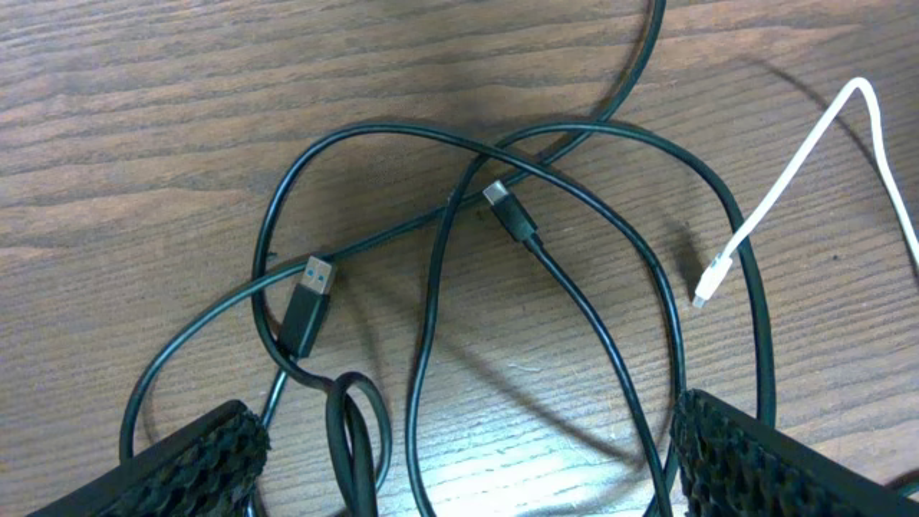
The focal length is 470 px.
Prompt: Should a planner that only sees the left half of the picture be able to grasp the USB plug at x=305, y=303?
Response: yes

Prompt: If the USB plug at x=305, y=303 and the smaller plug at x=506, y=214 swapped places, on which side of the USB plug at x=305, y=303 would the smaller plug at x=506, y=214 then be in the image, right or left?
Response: left

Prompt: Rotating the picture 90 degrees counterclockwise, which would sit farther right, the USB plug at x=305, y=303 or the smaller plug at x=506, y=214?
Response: the USB plug

